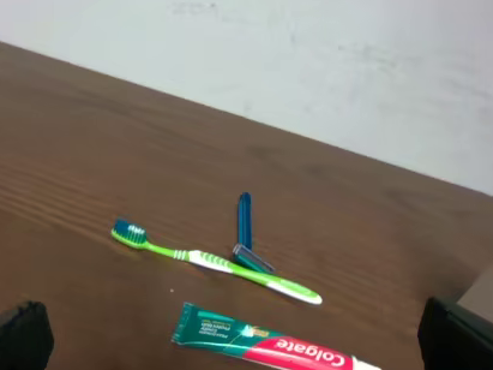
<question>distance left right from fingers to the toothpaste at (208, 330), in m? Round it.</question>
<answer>0.01 m to the left.</answer>
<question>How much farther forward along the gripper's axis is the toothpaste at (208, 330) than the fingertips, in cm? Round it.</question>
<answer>About 13 cm.</answer>
